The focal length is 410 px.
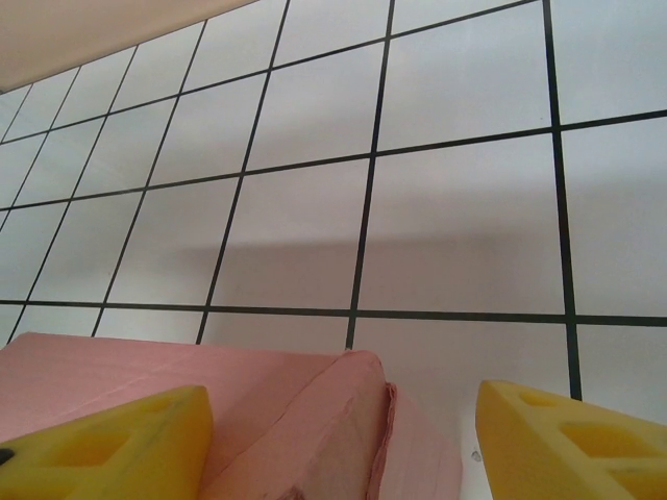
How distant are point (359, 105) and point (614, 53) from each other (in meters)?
0.144

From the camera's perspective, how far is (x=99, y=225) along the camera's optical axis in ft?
1.134

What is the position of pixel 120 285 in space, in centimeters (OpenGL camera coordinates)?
(-15.7, -2.3, -30.3)

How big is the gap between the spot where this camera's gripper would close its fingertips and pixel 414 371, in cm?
10.6

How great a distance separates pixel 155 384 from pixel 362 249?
137mm

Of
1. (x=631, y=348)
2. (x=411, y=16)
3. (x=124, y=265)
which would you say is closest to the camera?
(x=631, y=348)

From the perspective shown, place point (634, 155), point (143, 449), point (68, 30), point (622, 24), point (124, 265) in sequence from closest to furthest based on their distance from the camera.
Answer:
point (143, 449) → point (634, 155) → point (622, 24) → point (124, 265) → point (68, 30)

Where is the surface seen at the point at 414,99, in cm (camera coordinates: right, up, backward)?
(5.1, 9.7, -25.7)

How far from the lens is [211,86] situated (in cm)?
36.0

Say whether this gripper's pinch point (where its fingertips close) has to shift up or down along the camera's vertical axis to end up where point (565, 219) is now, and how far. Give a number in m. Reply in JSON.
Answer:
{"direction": "up", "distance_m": 0.051}

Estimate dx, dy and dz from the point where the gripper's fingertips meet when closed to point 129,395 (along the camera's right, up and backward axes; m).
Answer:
(-0.060, -0.005, -0.022)

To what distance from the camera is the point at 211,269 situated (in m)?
0.271

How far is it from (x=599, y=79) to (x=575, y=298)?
0.120 metres

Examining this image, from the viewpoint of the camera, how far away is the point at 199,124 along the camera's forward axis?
1.127 ft

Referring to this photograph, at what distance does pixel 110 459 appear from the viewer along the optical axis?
0.203 feet

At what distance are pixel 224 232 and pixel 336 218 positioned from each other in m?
0.083

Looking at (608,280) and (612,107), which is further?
(612,107)

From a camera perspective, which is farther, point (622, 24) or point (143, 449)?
point (622, 24)

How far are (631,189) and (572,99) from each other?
0.197 ft

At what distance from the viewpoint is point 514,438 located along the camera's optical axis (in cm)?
7.6

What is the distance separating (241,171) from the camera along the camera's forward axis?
11.73 inches

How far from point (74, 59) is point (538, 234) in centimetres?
60.4

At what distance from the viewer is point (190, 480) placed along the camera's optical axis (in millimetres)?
81

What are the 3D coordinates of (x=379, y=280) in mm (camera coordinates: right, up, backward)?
(25, -14, -217)

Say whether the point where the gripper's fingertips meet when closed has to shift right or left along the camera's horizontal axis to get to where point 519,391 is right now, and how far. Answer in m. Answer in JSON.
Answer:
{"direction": "right", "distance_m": 0.036}

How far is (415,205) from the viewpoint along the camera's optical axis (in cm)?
22.6

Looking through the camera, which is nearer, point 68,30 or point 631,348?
point 631,348
